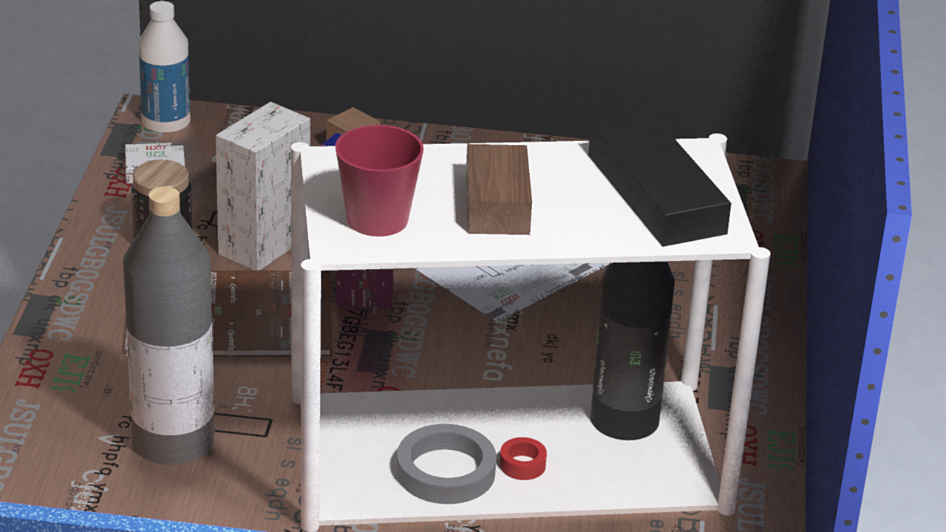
How far is the spot at x=745, y=397 from where the picture was taken (m)? Roughly is fine. Use a full sentence.
The estimated depth of the spot at x=745, y=397 from the camera is 2.4 metres.
How much is the distance from the cup located at x=378, y=177 to the box located at x=257, y=185 (m)? Roughly is fine. Use a full sentence.
Between the cup located at x=378, y=177 and the box located at x=257, y=185, the distance is 0.5 metres.
Compute the depth of the spot at x=445, y=273 in camera coordinates. (Unit: m) Roughly is fine. Tell me briefly.
The scene depth at the spot at x=445, y=273 is 2.8 metres.
